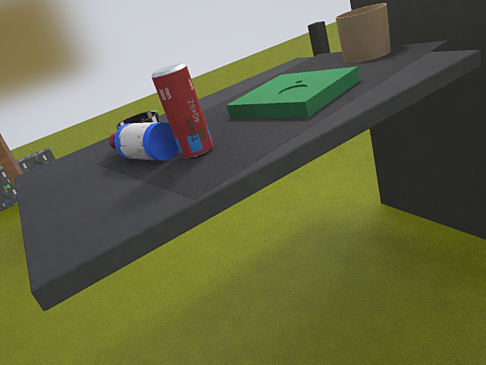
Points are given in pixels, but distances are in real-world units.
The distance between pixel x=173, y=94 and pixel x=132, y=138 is 4.6in.
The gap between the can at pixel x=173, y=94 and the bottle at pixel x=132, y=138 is 0.5in.
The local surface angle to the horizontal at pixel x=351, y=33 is 89 degrees.
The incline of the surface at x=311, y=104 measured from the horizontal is 90 degrees.
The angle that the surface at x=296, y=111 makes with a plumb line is 0 degrees.
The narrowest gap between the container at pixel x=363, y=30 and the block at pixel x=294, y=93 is 5.1in.
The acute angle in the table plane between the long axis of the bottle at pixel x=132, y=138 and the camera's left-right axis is 38 degrees.
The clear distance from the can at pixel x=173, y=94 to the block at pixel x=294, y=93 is 4.4in.
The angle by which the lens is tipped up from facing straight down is 65 degrees.
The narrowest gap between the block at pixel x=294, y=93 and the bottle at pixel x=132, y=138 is 5.3in.
